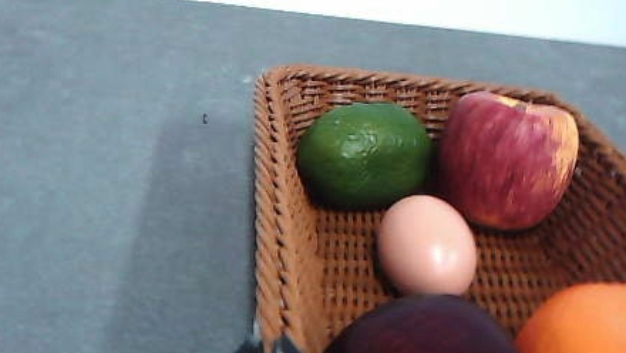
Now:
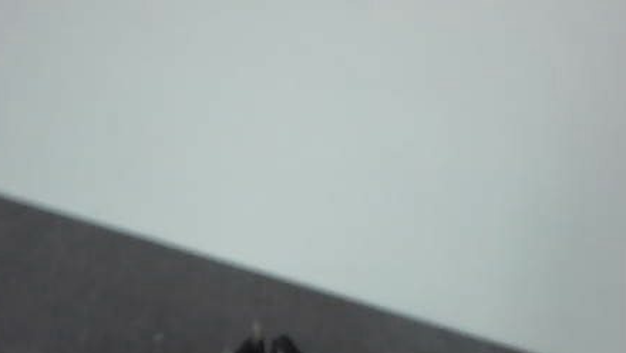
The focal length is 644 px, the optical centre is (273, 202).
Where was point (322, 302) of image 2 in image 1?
[414, 34]
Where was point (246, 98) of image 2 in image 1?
out of view
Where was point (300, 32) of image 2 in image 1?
out of view
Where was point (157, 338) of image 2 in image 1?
[245, 79]
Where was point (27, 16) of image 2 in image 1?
out of view
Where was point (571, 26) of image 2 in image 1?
out of view
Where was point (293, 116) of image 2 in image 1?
out of view
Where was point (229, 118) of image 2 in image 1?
out of view
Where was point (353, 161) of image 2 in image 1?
out of view
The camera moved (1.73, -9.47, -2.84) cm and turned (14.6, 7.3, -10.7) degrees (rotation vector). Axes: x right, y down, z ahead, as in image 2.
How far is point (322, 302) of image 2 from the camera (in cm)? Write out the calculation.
Same point in image 1: (414, 34)
Lens distortion: small
Without the rotation = (414, 34) rotated by (-14.6, -7.3, 10.7) degrees = (340, 223)
Disparity in y = 223 − 302 = -79 px
Pixels from centre = 223 − 202 = 21 px
Depth = (focal length × move down − pixels from centre × move ahead) ÷ disparity = (644 × (-9.47) − 21 × (-2.84)) ÷ (-79) = (-6098.68 − (-59.64)) ÷ (-79) = -6039.04 ÷ (-79) = 76.4 cm
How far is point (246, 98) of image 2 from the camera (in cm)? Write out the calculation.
Same point in image 1: out of view, so can't triangulate
Depth ≈ 71.9 cm
